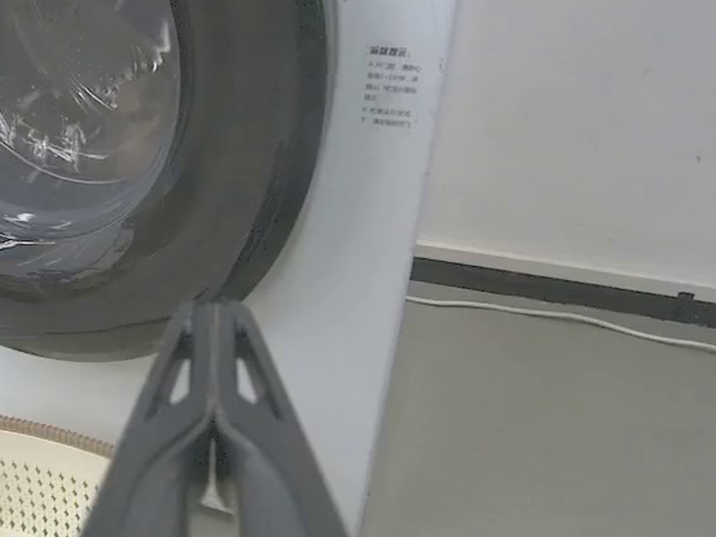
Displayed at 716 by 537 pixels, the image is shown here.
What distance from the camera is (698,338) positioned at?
102.3 cm

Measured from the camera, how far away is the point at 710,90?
0.889 metres

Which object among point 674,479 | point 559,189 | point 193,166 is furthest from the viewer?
point 559,189

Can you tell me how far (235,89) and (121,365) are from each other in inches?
11.99

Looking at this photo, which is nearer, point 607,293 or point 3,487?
point 3,487

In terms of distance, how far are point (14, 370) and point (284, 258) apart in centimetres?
32.6

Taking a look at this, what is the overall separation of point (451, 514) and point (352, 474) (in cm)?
20.3

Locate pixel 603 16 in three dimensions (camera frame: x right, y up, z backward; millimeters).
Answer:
(290, 307, -857)

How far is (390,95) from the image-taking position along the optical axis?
385 millimetres

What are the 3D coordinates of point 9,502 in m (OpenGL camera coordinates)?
(-0.343, -0.237, -0.561)

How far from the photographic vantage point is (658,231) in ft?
3.247

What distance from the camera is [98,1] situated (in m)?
0.404

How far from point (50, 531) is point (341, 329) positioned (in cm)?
37.3

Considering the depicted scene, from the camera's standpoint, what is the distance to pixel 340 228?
0.434 metres

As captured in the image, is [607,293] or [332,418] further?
[607,293]

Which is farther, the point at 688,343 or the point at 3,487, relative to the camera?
the point at 688,343

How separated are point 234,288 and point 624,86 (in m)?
0.679

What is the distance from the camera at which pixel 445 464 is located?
76.9 centimetres

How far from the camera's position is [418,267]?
3.506 feet

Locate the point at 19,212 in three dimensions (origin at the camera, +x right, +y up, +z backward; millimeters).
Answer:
(-288, 50, -494)

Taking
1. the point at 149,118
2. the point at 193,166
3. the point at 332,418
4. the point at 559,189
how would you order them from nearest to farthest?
the point at 193,166 < the point at 149,118 < the point at 332,418 < the point at 559,189

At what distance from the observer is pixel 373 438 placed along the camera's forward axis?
531mm

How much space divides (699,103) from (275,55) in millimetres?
734
